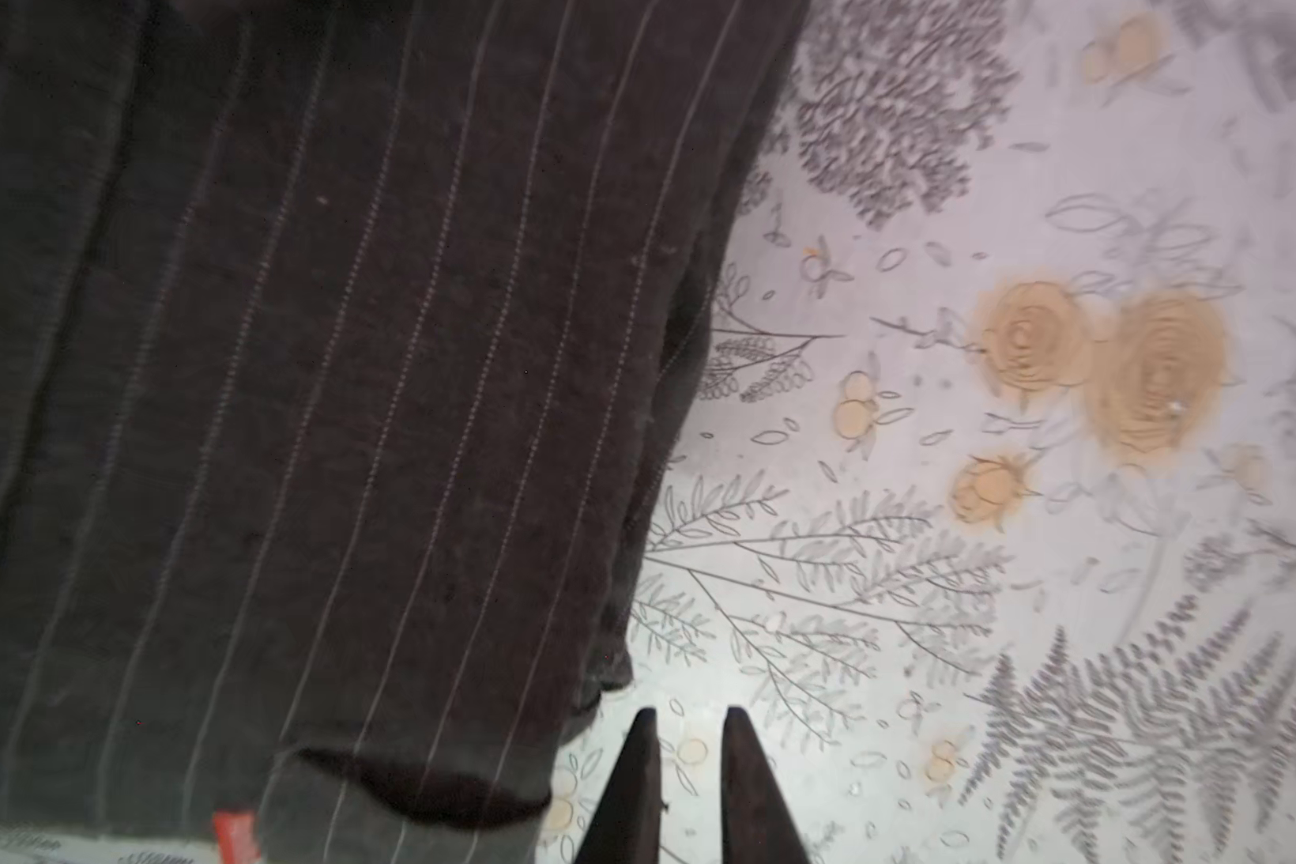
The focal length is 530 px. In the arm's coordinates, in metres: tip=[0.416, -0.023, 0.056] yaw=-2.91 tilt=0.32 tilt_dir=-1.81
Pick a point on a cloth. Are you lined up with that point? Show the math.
Cloth: at (344, 233)
Going straight down, the gripper lands at: (664, 613)
Gap right in the picture ≈ -0.052 m
Gap up in the picture ≈ 0.080 m
Picture right, in the arm's axes = (cos(yaw), sin(yaw)) = (cos(-2.91), sin(-2.91)) = (-0.973, -0.230)
Picture up, in the arm's axes = (-sin(yaw), cos(yaw)) = (0.230, -0.973)
Move = gap right × picture right + gap up × picture up = -0.052 × (-0.973, -0.230) + 0.080 × (0.230, -0.973) = (0.069, -0.066) m
Goal = tip + move = (0.416, -0.023) + (0.069, -0.066) = (0.485, -0.089) m
Distance to move = √(0.069² + (-0.066)²) = 0.095 m
Lined up (within 0.02 m)? 0.095 ≥ 0.02, so no
